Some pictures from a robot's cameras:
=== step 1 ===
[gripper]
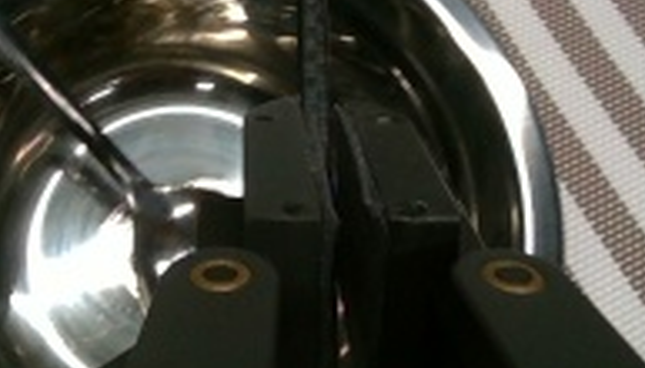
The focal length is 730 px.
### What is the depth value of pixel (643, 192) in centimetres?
19.4

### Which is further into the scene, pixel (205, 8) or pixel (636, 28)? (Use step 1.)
pixel (636, 28)

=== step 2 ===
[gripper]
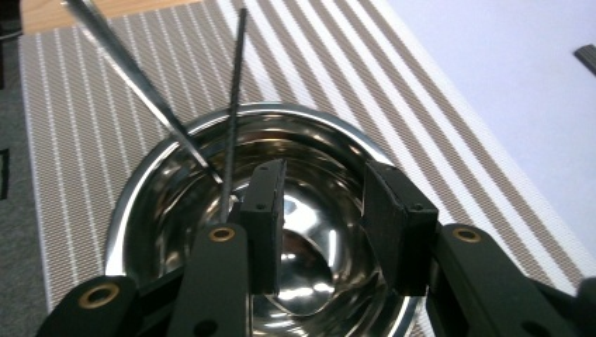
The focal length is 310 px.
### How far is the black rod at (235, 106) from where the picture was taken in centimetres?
15.9

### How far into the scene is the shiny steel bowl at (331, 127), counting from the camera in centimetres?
16.0

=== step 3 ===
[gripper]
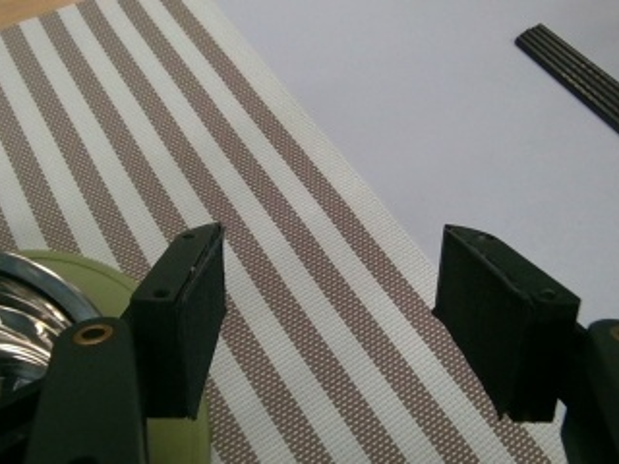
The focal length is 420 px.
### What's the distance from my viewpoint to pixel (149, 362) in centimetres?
7.0

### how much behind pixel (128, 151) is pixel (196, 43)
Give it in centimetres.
3.3

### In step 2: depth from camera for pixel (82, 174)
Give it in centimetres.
18.9

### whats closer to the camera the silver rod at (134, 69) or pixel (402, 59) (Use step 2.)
silver rod at (134, 69)

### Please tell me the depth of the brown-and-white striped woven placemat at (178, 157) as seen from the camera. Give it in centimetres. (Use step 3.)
20.5

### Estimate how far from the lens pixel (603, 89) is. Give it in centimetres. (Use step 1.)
20.2

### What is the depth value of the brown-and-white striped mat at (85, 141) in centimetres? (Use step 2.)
19.9

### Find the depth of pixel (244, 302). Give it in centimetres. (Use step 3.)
17.7

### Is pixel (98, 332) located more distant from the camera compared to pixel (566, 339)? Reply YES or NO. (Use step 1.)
YES

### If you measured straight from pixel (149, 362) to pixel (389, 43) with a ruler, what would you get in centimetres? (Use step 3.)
23.4

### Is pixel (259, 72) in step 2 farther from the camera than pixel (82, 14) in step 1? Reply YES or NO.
YES

